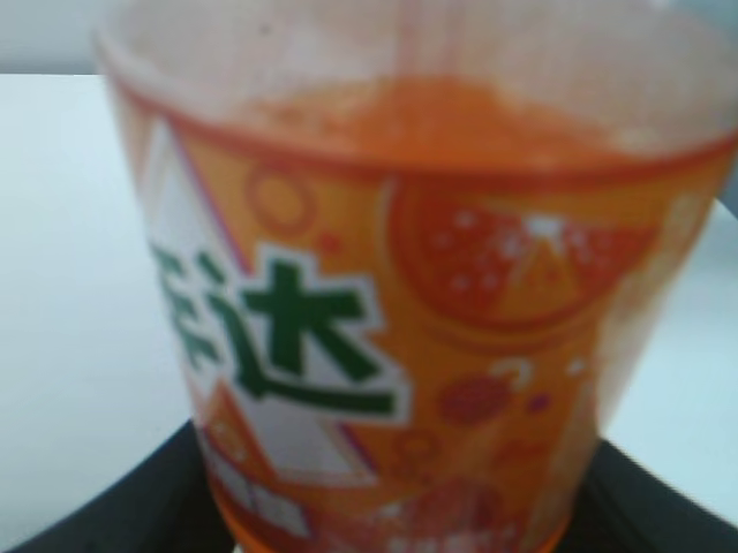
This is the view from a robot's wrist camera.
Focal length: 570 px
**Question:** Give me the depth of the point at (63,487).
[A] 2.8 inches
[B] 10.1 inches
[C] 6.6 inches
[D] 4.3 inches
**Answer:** C

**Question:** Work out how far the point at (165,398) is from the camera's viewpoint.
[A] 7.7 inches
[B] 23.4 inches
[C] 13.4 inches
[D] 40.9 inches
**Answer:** A

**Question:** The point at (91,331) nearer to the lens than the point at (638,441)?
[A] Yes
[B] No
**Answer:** B

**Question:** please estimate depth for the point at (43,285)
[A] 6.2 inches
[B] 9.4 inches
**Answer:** B

